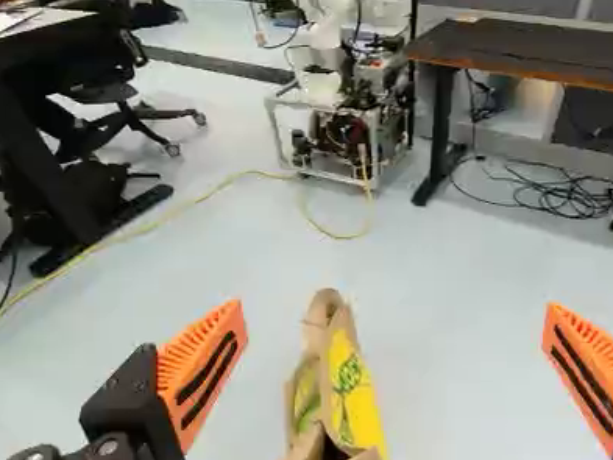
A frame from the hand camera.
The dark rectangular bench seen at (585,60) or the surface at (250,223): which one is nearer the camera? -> dark rectangular bench seen at (585,60)
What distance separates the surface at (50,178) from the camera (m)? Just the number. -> 1.46
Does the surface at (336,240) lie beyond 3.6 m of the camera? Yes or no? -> No
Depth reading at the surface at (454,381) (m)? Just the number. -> 0.98
